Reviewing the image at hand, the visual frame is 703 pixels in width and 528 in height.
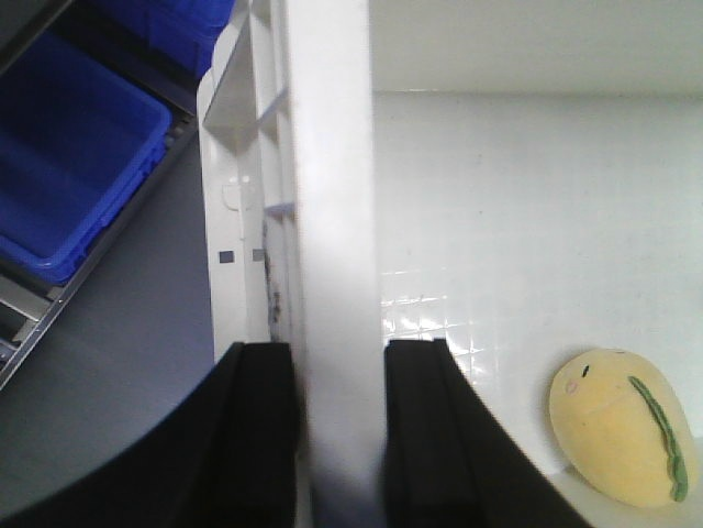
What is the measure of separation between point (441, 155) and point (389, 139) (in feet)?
0.118

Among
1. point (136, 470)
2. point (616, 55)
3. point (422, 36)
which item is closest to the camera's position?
point (136, 470)

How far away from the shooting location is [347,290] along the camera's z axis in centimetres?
8.7

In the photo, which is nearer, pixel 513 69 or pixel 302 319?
pixel 302 319

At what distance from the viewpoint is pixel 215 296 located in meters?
0.233

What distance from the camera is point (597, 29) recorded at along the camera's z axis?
0.908ft

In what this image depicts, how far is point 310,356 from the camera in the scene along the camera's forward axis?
0.086 metres

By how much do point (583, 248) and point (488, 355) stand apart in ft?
0.340

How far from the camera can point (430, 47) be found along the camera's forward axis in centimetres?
28.5

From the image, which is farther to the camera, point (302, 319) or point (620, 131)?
point (620, 131)

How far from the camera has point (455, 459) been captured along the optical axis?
2.85 inches

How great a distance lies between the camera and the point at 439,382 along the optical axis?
0.088 metres

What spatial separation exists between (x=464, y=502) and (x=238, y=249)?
0.183 meters

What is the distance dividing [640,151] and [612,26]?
147mm

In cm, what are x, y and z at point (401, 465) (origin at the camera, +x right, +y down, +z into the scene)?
(0.9, 3.0, 7.4)

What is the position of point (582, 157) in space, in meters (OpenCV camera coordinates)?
(0.170, -0.058, 0.379)

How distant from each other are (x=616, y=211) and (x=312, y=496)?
366 millimetres

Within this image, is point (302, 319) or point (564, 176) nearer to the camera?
point (302, 319)

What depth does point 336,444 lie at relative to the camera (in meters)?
0.085

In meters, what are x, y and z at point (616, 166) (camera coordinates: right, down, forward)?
(0.197, -0.053, 0.386)

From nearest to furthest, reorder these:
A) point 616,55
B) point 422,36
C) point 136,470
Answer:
point 136,470 < point 422,36 < point 616,55

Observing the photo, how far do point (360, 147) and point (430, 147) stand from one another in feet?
0.883

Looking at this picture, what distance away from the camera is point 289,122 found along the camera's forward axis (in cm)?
9.2
